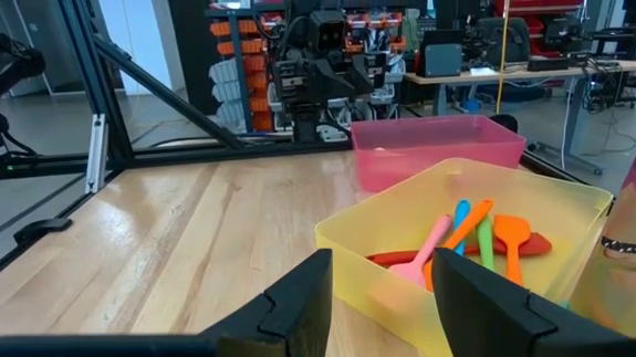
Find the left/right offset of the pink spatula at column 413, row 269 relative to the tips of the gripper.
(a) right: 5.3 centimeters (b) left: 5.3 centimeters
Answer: (a) right: 5.3 centimeters
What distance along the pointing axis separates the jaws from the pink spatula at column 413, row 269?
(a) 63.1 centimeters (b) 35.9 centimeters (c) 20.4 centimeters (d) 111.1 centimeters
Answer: (c) 20.4 centimeters
